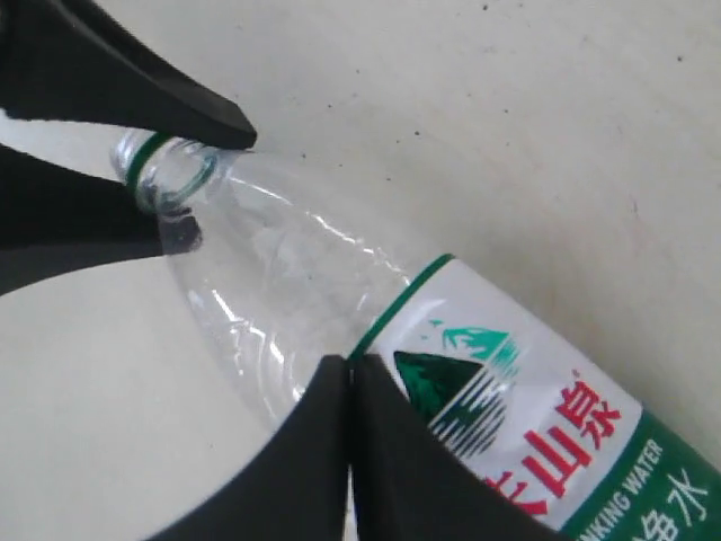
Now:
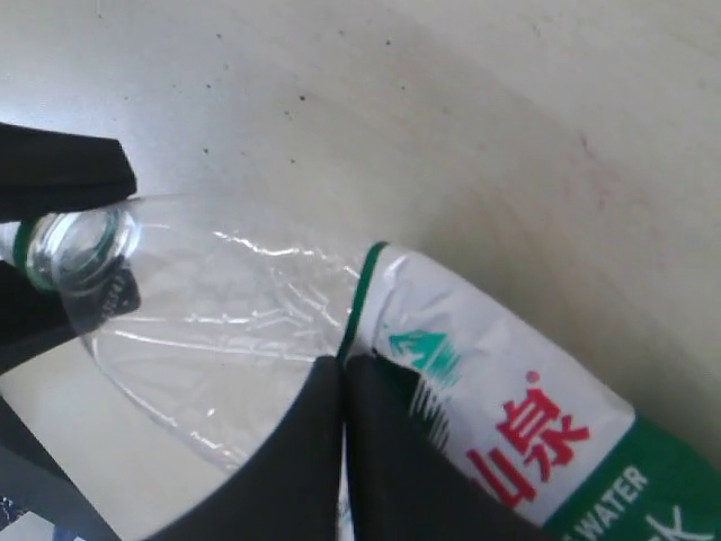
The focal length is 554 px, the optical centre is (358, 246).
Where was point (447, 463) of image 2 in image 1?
on the gripper
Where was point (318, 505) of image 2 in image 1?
on the gripper
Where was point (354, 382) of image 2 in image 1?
on the gripper
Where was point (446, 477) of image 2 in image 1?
on the gripper
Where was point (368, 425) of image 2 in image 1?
on the gripper
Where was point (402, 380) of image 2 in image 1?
moved
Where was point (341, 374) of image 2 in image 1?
on the gripper
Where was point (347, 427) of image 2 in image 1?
on the gripper
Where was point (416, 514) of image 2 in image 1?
on the gripper
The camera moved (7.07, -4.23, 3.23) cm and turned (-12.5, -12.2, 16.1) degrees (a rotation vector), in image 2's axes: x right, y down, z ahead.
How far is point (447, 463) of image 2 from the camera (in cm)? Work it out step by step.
Same point in image 1: it moves with the camera, so can't triangulate
Estimated depth ≈ 7.7 cm
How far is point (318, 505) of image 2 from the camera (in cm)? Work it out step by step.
Same point in image 1: it moves with the camera, so can't triangulate
Estimated depth ≈ 6.5 cm
